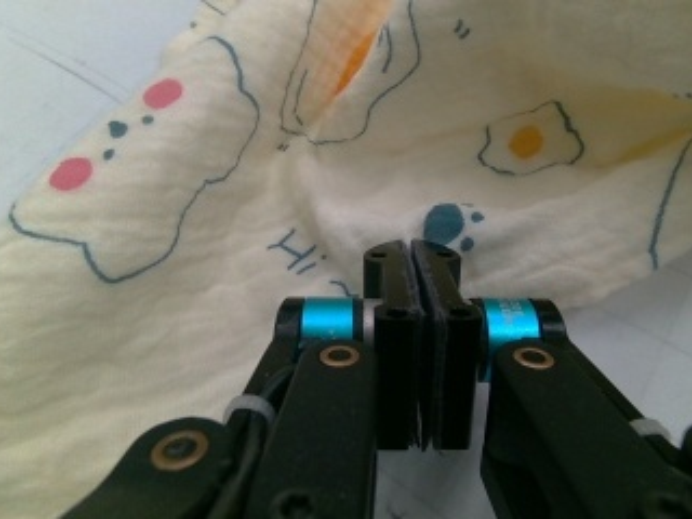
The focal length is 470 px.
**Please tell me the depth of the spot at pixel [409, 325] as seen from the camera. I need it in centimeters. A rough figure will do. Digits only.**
8

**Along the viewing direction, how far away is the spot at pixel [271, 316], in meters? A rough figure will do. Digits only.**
0.10

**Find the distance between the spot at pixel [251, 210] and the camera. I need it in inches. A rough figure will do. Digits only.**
5

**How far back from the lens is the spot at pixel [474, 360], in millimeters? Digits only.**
75

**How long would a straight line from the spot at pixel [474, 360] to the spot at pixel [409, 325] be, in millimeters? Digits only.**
12

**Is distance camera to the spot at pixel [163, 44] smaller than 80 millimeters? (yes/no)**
No

